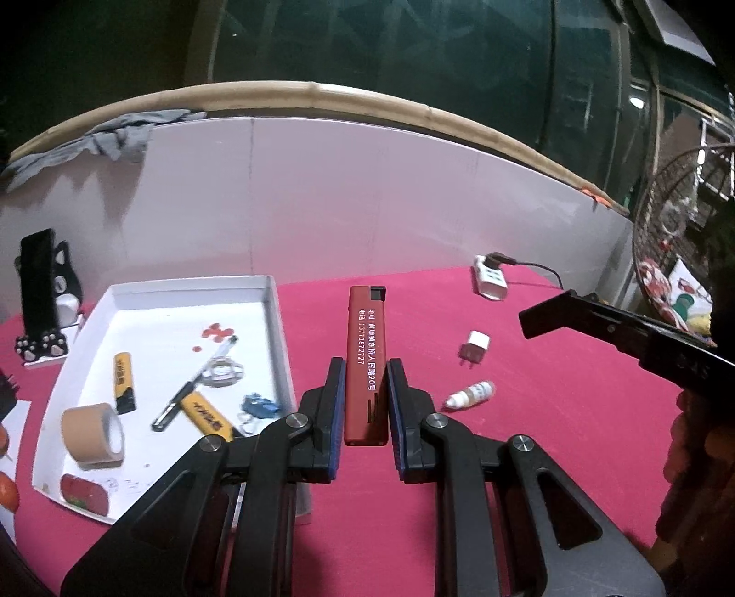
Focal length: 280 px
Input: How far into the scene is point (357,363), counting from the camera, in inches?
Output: That's 4.6 inches.
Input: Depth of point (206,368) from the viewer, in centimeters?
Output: Point (206,368) sits about 24.9 centimeters away.
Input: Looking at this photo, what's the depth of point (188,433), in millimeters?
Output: I'd say 197 millimeters.
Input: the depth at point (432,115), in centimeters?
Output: Depth: 41.3 centimeters.
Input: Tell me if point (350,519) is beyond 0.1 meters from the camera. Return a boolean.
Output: true
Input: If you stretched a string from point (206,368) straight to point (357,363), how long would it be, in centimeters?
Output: They're about 20.9 centimeters apart.
